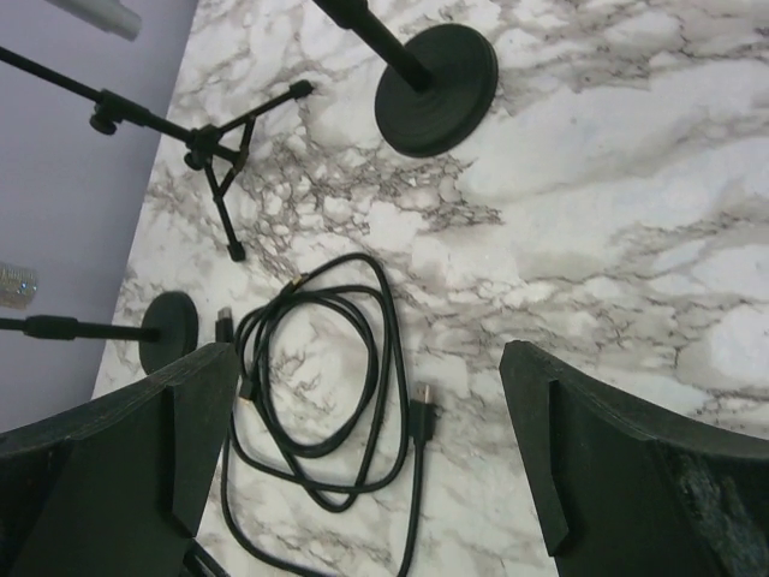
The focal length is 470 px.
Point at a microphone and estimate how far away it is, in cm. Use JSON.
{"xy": [17, 279], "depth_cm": 42.5}
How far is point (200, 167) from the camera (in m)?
0.495
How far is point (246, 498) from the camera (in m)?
0.451
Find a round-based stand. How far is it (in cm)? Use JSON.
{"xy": [425, 123], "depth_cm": 37.3}
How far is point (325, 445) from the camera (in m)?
0.392
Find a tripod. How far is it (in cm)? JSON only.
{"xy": [113, 108], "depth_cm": 41.1}
